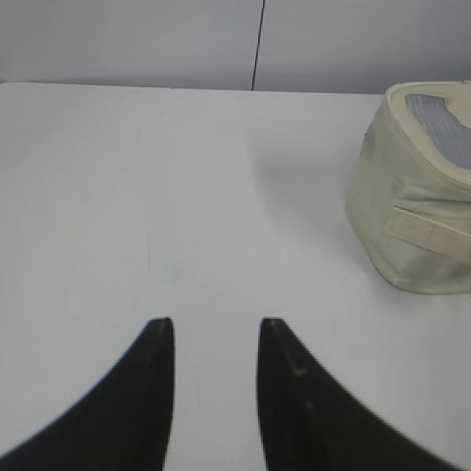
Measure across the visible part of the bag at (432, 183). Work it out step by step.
Real size ~ 19.6 cm
Endpoints: (432, 82), (432, 294)
Size in pixels = 294 - 82 = 212 px
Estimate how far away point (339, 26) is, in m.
0.701
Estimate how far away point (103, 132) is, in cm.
63.0
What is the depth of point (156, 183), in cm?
55.8
